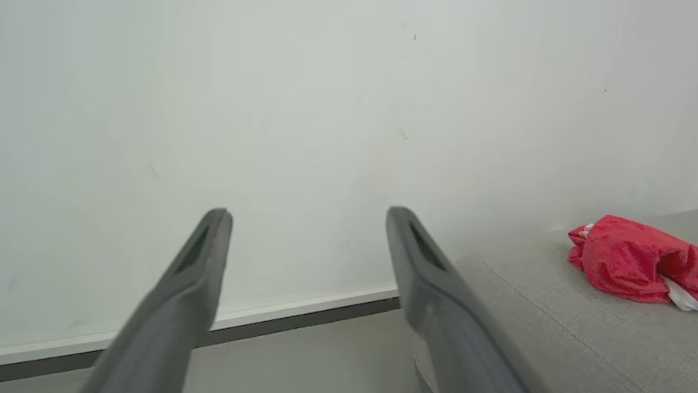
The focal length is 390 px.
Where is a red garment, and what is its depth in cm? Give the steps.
Location: (627, 255)
Edge pixels: (637, 301), (660, 230)
Size in the image = √((660 - 637)² + (301 - 230)²) = 75 px
Physical size ≈ 8.8 cm
Depth = focal length · physical size / size in the image = 390 · 8.8 / 75 = 45.8 cm
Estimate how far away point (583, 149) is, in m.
0.919
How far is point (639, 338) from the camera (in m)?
0.406
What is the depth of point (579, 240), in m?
0.524
